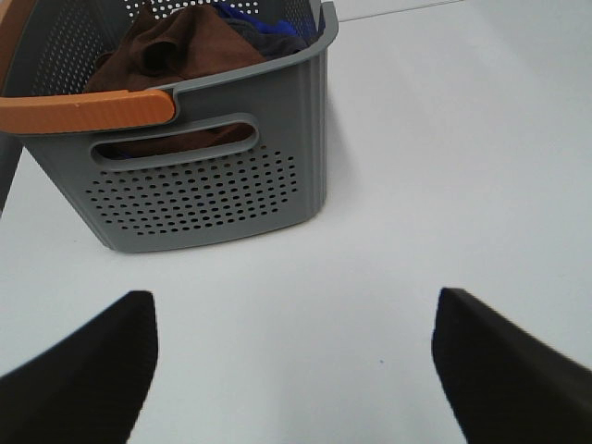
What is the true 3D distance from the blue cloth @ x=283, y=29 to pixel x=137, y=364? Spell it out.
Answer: fifty-three centimetres
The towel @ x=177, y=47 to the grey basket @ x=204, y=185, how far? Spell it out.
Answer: fifteen centimetres
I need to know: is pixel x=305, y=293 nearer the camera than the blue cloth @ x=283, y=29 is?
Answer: yes
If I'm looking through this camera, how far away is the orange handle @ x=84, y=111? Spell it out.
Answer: thirty centimetres
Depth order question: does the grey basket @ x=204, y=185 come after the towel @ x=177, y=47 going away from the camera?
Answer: no
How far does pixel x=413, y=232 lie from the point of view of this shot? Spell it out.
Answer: forty-four centimetres
